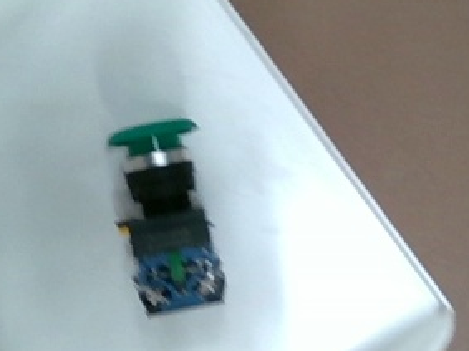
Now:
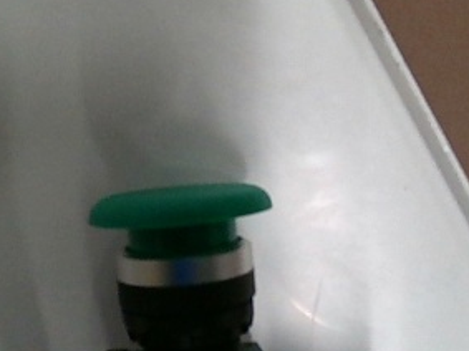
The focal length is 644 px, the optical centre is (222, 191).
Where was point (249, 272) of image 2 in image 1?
[189, 161]
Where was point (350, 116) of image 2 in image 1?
[241, 80]
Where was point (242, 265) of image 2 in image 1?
[185, 157]
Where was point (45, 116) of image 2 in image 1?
[79, 99]
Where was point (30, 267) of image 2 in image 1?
[79, 180]
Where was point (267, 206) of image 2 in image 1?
[194, 125]
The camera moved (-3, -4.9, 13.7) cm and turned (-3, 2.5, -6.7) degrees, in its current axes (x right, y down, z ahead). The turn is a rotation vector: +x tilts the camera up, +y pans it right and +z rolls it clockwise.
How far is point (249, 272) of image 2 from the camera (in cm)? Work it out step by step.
Match in image 1: (189, 161)
Lens distortion: small
Without the rotation = (189, 161) rotated by (3, -2.5, 6.7) degrees = (166, 122)
Shift in y = 122 − 272 = -150 px
Pixels from centre = 122 − 191 = -69 px
Depth = (focal length × move down − pixels from centre × move ahead) / shift = (644 × (-4.9) − (-69) × 13.7) / (-150) = (-3155.6 − (-945.3)) / (-150) = -2210.3 / (-150) = 14.7 cm
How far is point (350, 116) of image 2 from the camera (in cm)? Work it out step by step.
Match in image 1: (241, 80)
Lens distortion: small
Without the rotation = (241, 80) rotated by (3, -2.5, 6.7) degrees = (228, 46)
Shift in x = 228 − 350 = -122 px
Pixels from centre = 228 − 222 = 6 px
Depth = (focal length × move right − pixels from centre × move ahead) / shift = (644 × (-3) − 6 × 13.7) / (-122) = (-1932 − 82.2) / (-122) = -2014.2 / (-122) = 16.5 cm
